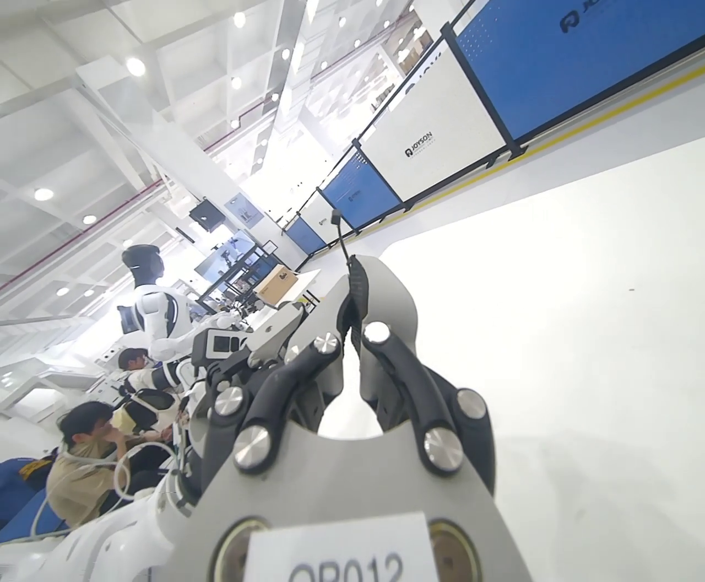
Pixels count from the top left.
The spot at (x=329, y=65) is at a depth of 6.26 m.
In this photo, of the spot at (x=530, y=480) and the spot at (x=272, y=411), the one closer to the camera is the spot at (x=272, y=411).
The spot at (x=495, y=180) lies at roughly 1.89 m from the camera.
